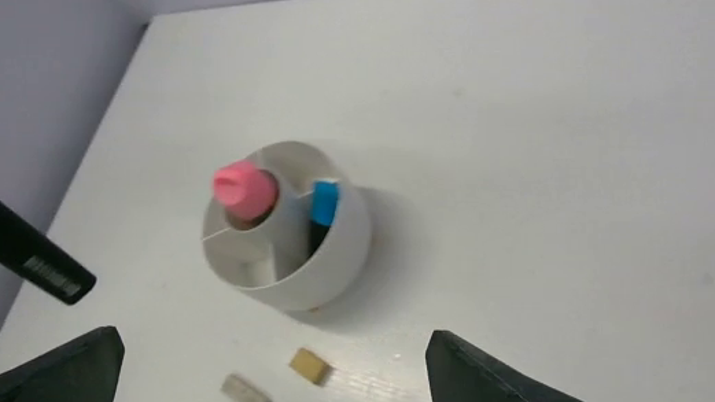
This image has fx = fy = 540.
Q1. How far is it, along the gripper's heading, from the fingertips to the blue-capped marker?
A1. The blue-capped marker: 256 mm.

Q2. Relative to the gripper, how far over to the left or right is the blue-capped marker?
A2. Maybe 31 mm to the right.

